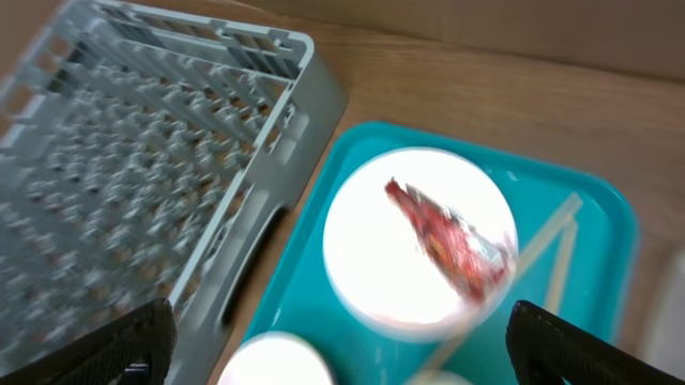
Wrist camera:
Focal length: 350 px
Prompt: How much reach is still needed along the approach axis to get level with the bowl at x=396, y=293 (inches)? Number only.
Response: 7.8

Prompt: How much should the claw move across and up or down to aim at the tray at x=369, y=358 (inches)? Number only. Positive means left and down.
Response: -1.1, +8.4

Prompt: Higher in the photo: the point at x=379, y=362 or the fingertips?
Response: the fingertips

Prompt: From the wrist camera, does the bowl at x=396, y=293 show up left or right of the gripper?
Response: right

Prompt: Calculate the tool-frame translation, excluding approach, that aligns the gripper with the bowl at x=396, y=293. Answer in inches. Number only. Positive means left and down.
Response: -2.1, +6.4

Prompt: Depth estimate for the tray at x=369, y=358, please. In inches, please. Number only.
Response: 13.1

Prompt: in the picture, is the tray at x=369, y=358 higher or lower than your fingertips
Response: lower

